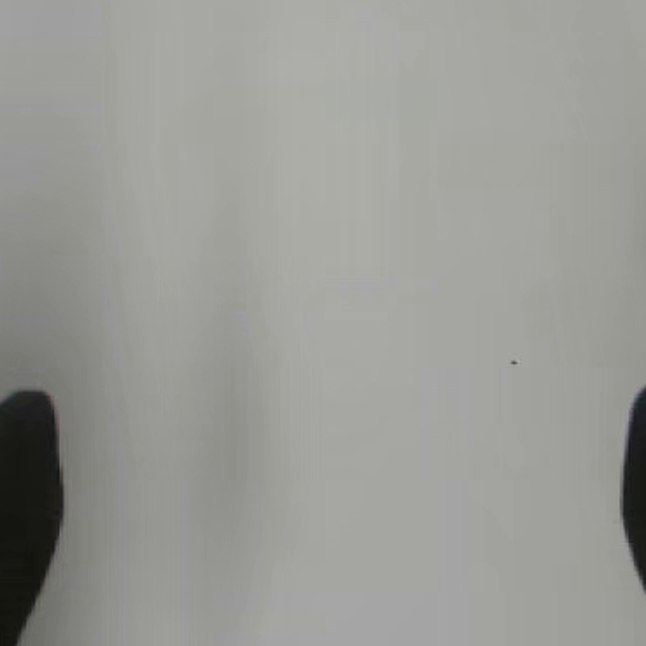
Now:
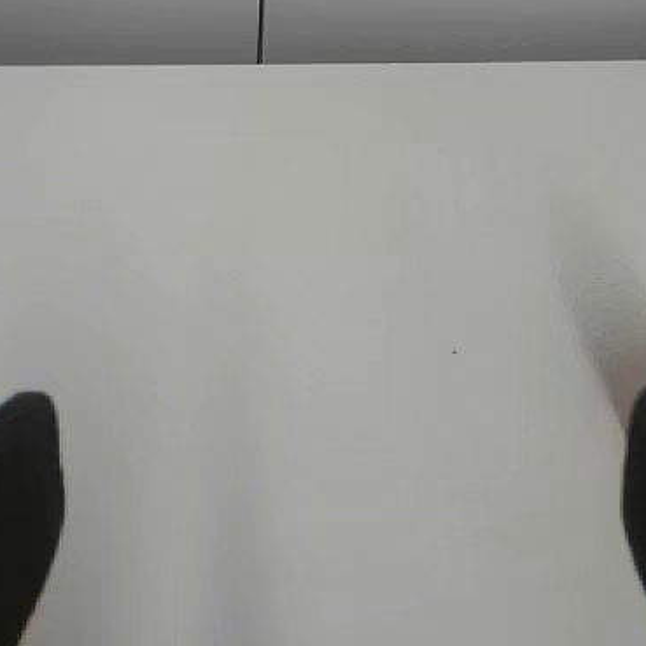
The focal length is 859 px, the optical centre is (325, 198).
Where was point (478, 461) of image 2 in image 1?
[524, 523]
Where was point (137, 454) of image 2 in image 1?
[112, 508]
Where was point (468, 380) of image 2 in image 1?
[518, 407]
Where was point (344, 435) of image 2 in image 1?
[364, 484]
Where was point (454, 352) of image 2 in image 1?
[503, 366]
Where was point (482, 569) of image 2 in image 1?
out of view
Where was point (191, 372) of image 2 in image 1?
[178, 389]
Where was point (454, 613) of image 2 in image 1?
out of view
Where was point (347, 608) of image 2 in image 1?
out of view
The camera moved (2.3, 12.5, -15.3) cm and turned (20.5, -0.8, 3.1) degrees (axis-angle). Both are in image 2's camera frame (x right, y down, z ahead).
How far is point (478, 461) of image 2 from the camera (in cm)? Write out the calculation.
Same point in image 1: (524, 523)
Lens distortion: small
Without the rotation = (524, 523) rotated by (-20.5, 0.8, -3.1) degrees = (618, 937)
Disparity in y = 937 - 461 = 476 px
Pixels from centre = 937 - 198 = 739 px
Depth = (focal length * move down - pixels from centre * move ahead) / disparity = (859 * 12.5 - 739 * (-15.3)) / 476 = (10737.5 - (-11306.7)) / 476 = 22044.2 / 476 = 46.3 cm
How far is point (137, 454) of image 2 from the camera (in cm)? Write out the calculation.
Same point in image 1: (112, 508)
Lens distortion: small
Without the rotation = (112, 508) rotated by (-20.5, 0.8, -3.1) degrees = (107, 940)
Disparity in y = 940 - 454 = 486 px
Pixels from centre = 940 - 198 = 742 px
Depth = (focal length * move down - pixels from centre * move ahead) / disparity = (859 * 12.5 - 742 * (-15.3)) / 486 = (10737.5 - (-11352.6)) / 486 = 22090.1 / 486 = 45.5 cm
